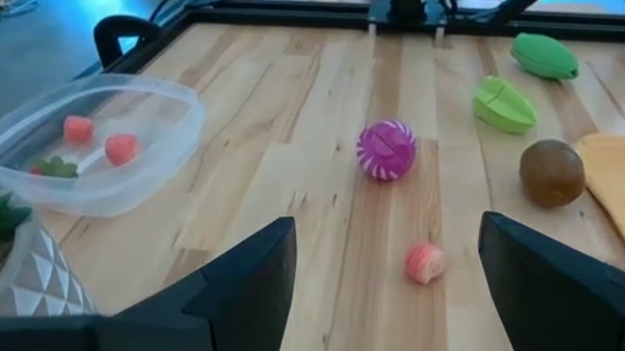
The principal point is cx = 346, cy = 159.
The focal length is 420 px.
Q: Roughly where is the pink striped ball relative to the camera, in mm? Use x right, y up, z backward for the axes and give x, y, z.
A: (34, 6, -377)
Q: Where in 3D space is the tupperware, relative to the camera? Use the camera axes x right, y up, z backward and give the answer in mm.
A: (-232, 60, -481)
